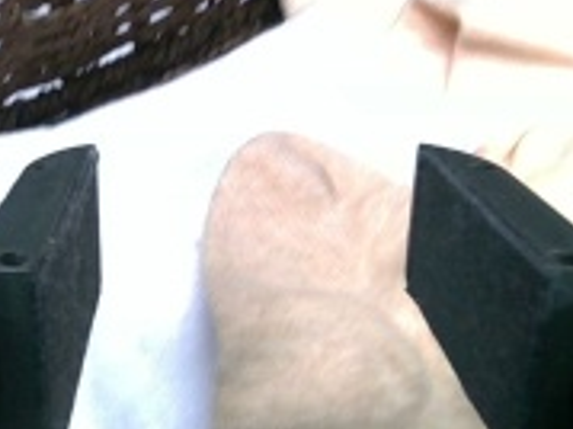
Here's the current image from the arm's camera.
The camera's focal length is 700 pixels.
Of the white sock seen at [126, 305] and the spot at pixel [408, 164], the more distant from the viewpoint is the spot at pixel [408, 164].
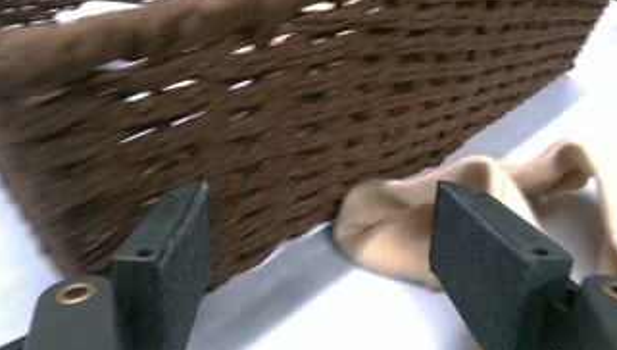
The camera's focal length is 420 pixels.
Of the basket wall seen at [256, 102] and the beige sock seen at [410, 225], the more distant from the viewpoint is the beige sock.
